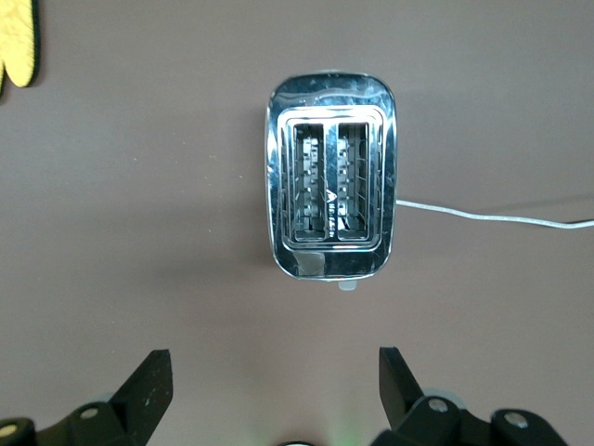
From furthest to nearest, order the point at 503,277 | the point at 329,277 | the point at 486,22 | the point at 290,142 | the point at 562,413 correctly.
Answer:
the point at 562,413
the point at 503,277
the point at 486,22
the point at 329,277
the point at 290,142

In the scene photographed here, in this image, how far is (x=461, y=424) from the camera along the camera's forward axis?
10.0 cm

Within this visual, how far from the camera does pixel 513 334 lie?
2.133 ft

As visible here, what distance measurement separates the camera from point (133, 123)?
0.595 m

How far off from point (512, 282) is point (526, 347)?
13.0 centimetres

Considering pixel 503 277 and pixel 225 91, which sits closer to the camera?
pixel 225 91

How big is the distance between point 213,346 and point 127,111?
0.441m

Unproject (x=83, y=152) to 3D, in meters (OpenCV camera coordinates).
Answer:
(-0.368, -0.122, 0.607)

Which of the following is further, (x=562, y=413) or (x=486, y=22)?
(x=562, y=413)

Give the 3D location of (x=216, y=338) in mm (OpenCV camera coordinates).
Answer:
(-154, 213, 668)

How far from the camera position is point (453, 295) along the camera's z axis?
2.094 feet

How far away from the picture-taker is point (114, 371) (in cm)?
68.6

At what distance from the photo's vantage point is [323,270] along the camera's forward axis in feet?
1.472

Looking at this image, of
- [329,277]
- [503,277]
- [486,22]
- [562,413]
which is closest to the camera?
[329,277]

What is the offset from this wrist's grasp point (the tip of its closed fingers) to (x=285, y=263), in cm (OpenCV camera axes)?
(-0.6, -1.1, 28.5)

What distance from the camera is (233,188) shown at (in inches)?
24.10

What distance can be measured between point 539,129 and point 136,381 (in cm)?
67.2

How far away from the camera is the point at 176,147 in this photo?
0.601 meters

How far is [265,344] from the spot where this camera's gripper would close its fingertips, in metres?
0.532

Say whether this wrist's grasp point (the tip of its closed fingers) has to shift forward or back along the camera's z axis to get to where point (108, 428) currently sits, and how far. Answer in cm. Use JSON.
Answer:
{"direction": "back", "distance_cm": 6.5}

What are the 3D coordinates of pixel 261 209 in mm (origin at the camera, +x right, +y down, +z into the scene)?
(-65, -26, 618)

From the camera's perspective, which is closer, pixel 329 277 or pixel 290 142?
pixel 290 142

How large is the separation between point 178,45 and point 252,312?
468 mm

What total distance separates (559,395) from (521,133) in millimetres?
496

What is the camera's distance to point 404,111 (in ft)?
1.904

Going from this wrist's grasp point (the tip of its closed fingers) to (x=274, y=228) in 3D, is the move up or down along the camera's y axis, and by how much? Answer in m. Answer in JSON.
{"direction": "up", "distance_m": 0.055}

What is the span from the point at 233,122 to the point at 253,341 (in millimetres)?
394
